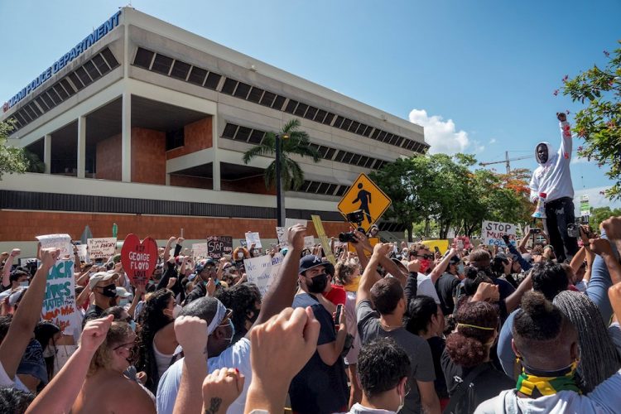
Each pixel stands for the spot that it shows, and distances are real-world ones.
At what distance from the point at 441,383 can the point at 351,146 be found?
3990 centimetres

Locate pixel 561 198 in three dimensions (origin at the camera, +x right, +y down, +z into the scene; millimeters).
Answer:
(3064, -106, 5402)

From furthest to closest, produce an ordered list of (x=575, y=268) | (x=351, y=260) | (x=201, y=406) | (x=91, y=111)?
(x=91, y=111)
(x=351, y=260)
(x=575, y=268)
(x=201, y=406)

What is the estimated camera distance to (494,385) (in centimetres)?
252

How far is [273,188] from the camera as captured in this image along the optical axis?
34.5 meters

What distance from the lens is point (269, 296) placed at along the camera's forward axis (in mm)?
2447

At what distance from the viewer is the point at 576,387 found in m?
1.77

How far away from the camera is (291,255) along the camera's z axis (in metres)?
2.57

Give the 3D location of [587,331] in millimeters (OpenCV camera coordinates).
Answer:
(1245, 560, 1992)

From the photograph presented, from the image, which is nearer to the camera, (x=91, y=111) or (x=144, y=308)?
(x=144, y=308)

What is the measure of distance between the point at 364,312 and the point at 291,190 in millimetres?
32583

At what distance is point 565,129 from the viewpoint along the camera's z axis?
16.9 feet

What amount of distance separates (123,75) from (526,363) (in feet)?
92.6

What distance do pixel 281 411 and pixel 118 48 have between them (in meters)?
29.1

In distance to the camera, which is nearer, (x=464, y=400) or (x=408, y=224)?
(x=464, y=400)

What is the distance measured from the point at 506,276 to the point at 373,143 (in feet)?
133

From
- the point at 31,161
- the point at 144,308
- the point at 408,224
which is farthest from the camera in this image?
the point at 408,224

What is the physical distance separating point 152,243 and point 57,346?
3.03m

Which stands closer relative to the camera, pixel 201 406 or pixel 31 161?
pixel 201 406

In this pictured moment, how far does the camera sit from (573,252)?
540cm

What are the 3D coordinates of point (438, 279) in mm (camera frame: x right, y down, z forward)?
(1772, 1003, 6137)

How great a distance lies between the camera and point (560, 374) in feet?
5.85

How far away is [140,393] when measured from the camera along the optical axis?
7.82 ft
